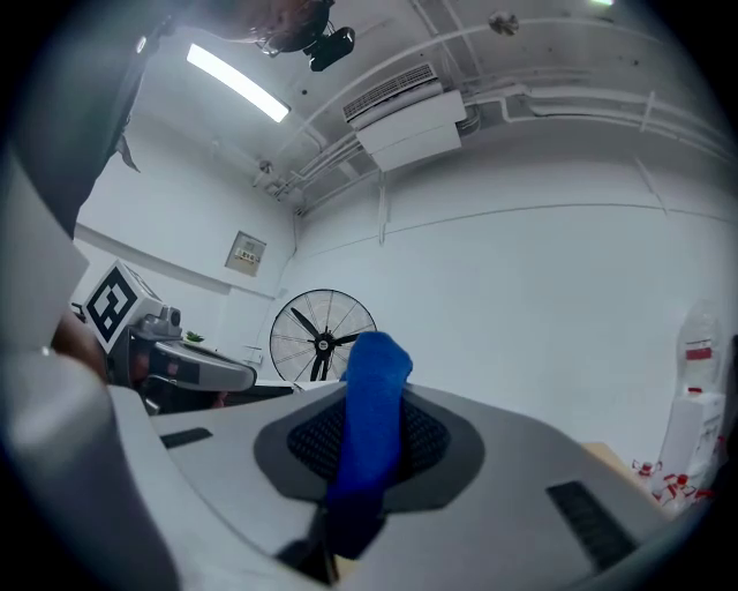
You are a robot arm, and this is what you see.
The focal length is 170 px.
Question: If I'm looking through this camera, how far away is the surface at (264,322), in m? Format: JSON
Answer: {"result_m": 2.426}

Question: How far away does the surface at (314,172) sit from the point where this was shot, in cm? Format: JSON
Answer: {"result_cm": 197.7}

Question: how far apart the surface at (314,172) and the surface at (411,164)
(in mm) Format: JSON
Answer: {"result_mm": 1260}

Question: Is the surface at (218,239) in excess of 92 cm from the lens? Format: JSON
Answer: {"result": true}

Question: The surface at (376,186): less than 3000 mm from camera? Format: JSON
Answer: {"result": true}

